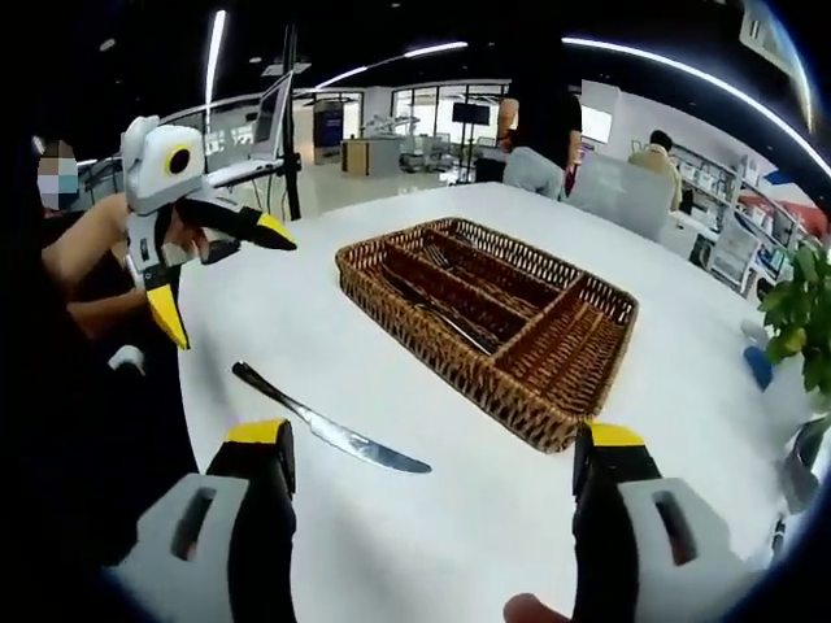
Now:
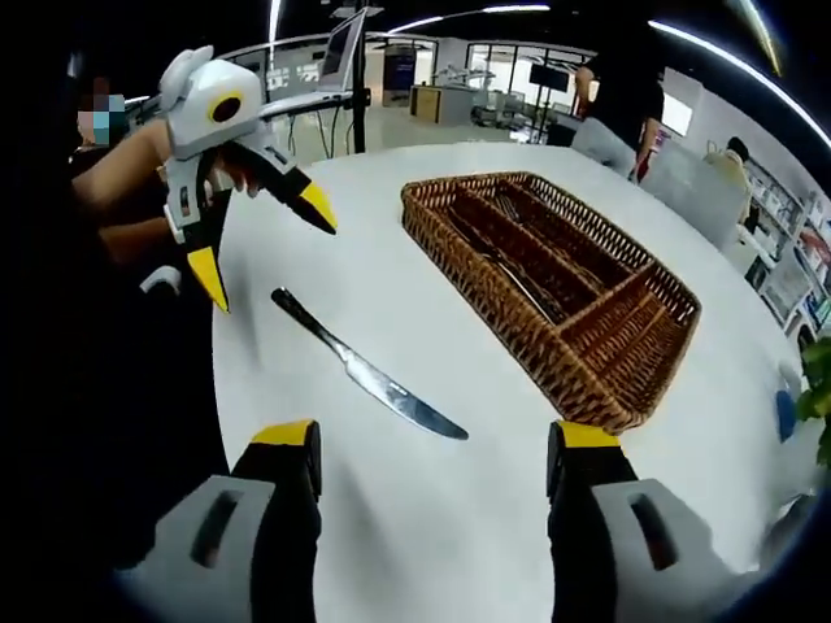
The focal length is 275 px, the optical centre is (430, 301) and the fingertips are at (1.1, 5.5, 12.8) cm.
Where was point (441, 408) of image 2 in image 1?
[401, 449]
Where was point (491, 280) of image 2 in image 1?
[425, 328]
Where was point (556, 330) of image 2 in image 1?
[489, 360]
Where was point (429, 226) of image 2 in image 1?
[363, 287]
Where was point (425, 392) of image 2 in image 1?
[384, 439]
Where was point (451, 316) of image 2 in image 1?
[394, 366]
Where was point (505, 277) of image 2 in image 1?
[439, 321]
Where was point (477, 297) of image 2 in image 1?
[416, 345]
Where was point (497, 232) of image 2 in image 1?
[428, 281]
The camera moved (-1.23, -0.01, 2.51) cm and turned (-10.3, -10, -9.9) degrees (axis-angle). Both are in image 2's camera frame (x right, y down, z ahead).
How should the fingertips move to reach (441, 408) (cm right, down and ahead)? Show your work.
Match in image 1: (401, 449)
Lens distortion: too large to triangulate
Estimated depth ~ 18.6 cm
Right of the camera ~ 0.8 cm
Down from the camera ~ 7.7 cm
From the fingertips = (right, down, depth) - fingertips = (0.8, 7.7, 18.6) - (1.1, 5.5, 12.8) = (-0.3, 2.2, 5.8) cm
If I closed now, would that point be between the fingertips? no
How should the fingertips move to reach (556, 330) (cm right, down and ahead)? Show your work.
Match in image 1: (489, 360)
Lens distortion: too large to triangulate
Estimated depth ~ 18.3 cm
Right of the camera ~ 9.1 cm
Down from the camera ~ 2.1 cm
From the fingertips = (right, down, depth) - fingertips = (9.1, 2.1, 18.3) - (1.1, 5.5, 12.8) = (8.0, -3.4, 5.5) cm
If I closed now, would that point be between the fingertips? no
